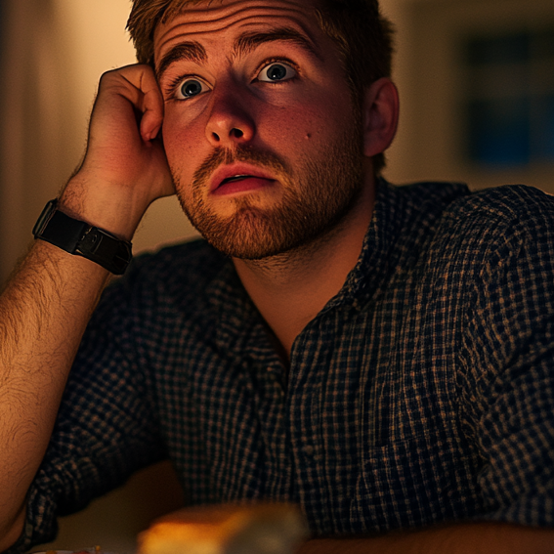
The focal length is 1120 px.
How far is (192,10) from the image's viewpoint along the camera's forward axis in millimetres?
1476

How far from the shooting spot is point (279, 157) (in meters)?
1.42

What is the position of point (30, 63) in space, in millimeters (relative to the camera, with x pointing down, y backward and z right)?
(-1029, -5339, -1185)

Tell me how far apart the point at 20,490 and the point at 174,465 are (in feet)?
0.94

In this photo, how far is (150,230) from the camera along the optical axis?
217 inches

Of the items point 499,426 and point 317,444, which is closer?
point 499,426

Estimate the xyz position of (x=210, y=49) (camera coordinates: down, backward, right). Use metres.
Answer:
(-0.30, -1.46, -0.09)

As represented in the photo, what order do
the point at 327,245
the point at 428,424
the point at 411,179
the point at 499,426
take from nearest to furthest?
the point at 499,426
the point at 428,424
the point at 327,245
the point at 411,179

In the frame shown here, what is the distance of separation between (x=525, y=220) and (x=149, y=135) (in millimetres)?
581

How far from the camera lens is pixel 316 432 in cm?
137

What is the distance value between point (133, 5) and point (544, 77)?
11.1 ft

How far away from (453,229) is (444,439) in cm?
25

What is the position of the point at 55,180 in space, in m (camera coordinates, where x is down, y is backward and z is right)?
(-0.47, -5.42, -1.08)

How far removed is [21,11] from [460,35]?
208 centimetres

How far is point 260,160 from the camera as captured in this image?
141 cm

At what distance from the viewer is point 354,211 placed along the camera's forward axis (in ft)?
5.06

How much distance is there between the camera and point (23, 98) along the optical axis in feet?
17.5

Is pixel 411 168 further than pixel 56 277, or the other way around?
pixel 411 168

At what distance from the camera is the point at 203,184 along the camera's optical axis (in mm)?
1426

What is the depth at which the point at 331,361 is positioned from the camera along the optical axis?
1.38 meters

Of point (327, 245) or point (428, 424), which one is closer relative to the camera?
point (428, 424)

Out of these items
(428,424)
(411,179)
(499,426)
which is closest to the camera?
(499,426)

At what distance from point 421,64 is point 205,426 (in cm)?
378
